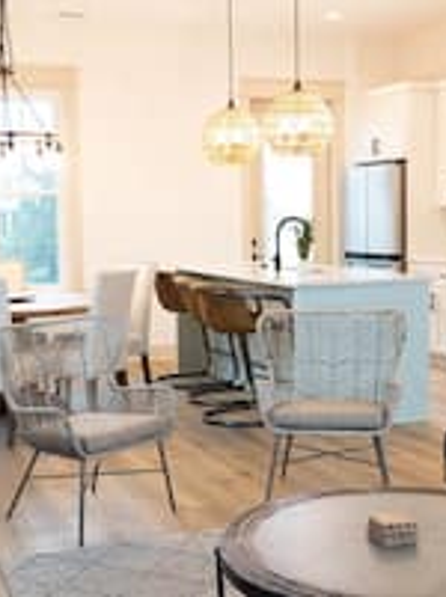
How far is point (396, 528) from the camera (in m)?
2.484
